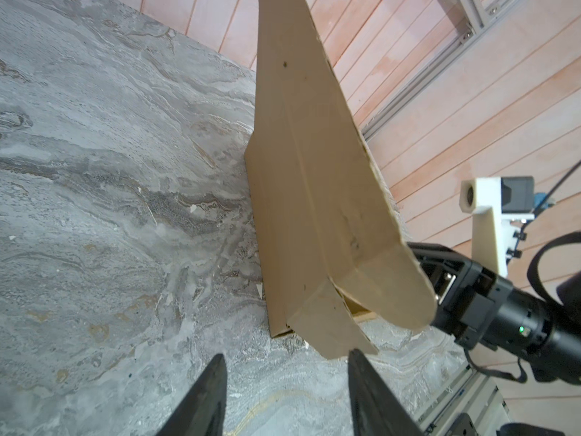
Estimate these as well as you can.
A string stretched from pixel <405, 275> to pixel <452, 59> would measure eight hundred fifty-five millimetres.
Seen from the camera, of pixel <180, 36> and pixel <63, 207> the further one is pixel <180, 36>.
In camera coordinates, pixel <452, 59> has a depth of seven hundred five millimetres.
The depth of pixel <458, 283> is two hundred sixteen millimetres.
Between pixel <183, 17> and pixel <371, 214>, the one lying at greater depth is pixel <183, 17>.
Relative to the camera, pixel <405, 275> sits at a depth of ninety-three millimetres.
